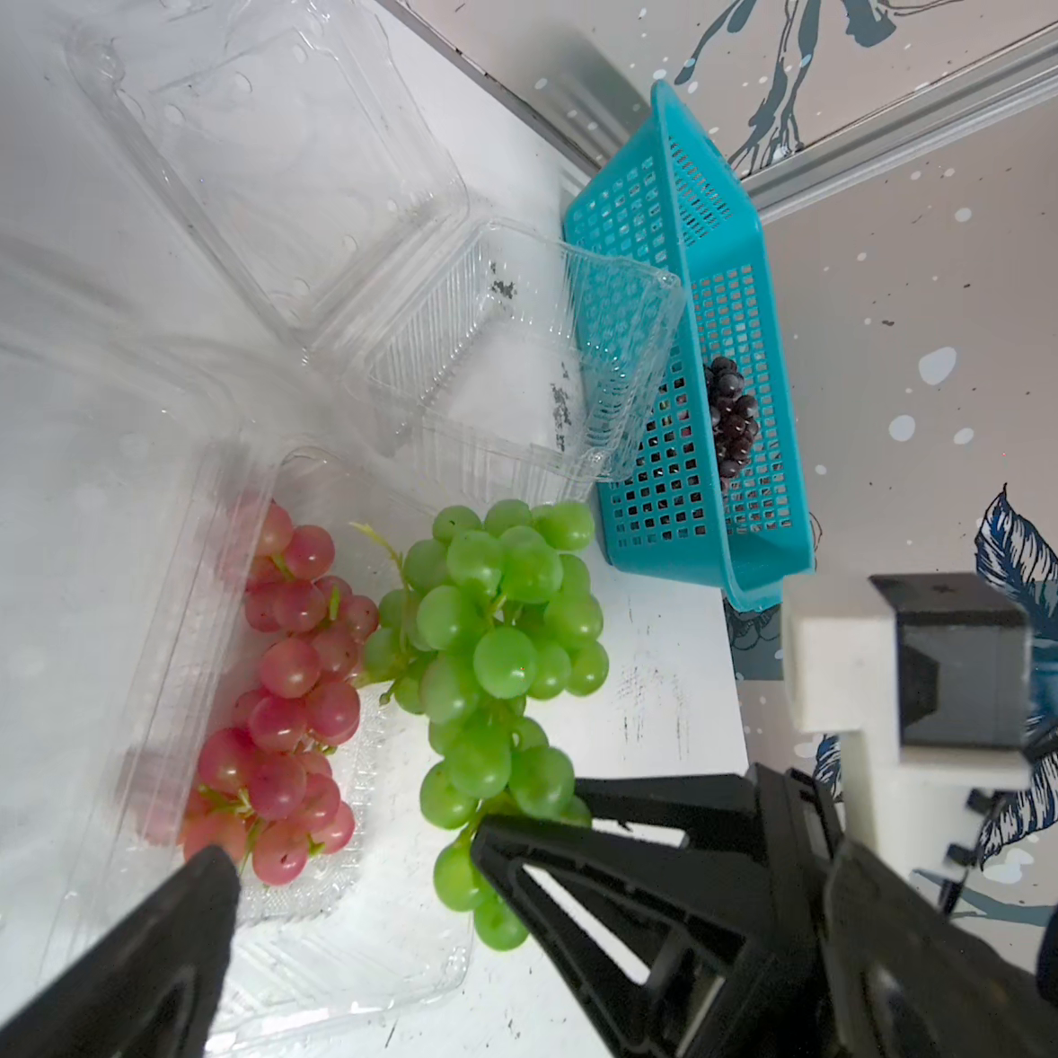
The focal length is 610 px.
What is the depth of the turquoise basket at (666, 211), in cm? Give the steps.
Actual span: about 31.7 cm
Edge pixels: (652, 91), (712, 586)
Span in the image = sqrt((712 - 652)^2 + (586 - 91)^2) = 499 px
Depth = focal length * actual span / span in the image = 610 * 31.7 / 499 = 38.8 cm
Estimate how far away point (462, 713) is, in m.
0.180
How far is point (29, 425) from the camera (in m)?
0.191
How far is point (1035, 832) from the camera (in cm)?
55.0
